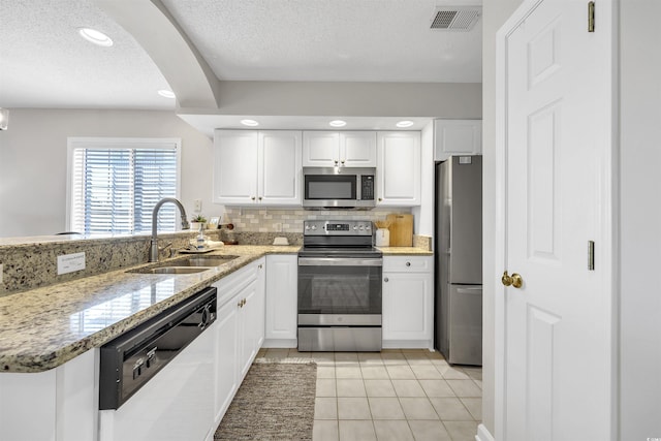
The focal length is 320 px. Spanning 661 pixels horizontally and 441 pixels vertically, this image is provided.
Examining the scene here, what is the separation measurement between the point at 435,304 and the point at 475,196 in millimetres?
1047

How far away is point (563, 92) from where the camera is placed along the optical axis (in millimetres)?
1089

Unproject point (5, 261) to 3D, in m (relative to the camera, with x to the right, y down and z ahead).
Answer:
(-1.13, 0.14, 1.12)

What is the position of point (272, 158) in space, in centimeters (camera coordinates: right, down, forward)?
(-60, -63, 329)

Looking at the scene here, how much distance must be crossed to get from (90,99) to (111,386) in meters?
3.89

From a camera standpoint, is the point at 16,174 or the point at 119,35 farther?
the point at 16,174

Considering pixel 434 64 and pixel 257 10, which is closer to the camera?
pixel 257 10

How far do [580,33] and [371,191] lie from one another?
228cm

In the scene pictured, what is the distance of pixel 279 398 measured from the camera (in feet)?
6.90

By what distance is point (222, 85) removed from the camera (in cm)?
291

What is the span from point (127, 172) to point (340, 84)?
9.23 feet

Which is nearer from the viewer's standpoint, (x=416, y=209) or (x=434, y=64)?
(x=434, y=64)

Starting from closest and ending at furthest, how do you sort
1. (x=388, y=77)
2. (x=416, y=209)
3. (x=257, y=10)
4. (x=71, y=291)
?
(x=71, y=291) < (x=257, y=10) < (x=388, y=77) < (x=416, y=209)

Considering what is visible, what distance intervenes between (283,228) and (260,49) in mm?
1830

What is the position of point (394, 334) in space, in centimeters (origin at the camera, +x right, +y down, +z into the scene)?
(58, 104, 295)

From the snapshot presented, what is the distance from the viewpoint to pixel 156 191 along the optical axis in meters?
3.91

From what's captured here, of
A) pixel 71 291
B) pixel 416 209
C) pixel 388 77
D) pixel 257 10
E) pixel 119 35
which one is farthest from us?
pixel 416 209

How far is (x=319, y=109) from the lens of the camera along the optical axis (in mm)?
2918

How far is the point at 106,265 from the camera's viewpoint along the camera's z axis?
1591 millimetres

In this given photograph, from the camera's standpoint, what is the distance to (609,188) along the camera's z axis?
90cm

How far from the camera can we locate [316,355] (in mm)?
2818

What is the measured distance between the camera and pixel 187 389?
3.99 ft

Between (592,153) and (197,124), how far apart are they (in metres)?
3.14
